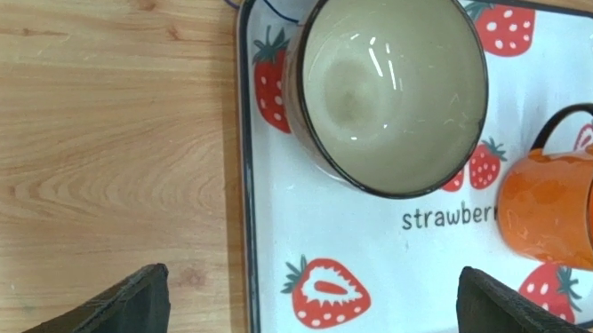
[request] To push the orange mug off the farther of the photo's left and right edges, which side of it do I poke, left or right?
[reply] right
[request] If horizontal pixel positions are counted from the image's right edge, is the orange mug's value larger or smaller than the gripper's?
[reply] smaller
